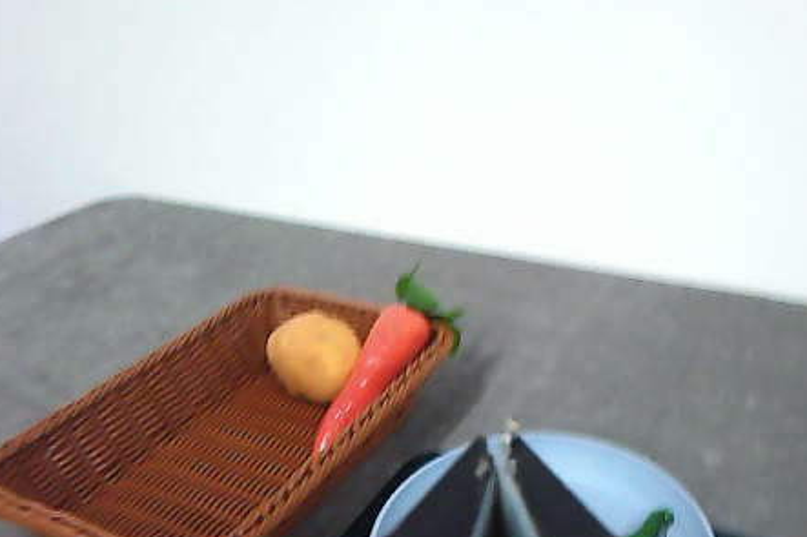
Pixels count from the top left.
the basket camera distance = 55 centimeters
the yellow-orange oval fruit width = 6 centimeters
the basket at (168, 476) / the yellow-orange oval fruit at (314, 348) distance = 13 centimeters
